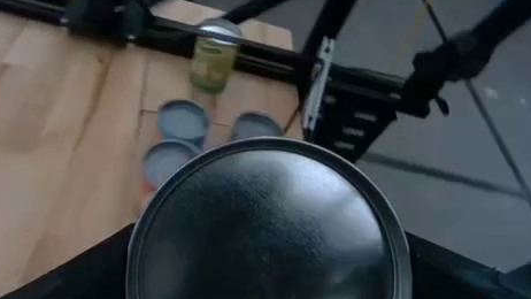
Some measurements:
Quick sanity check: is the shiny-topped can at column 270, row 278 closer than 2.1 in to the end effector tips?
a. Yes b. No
a
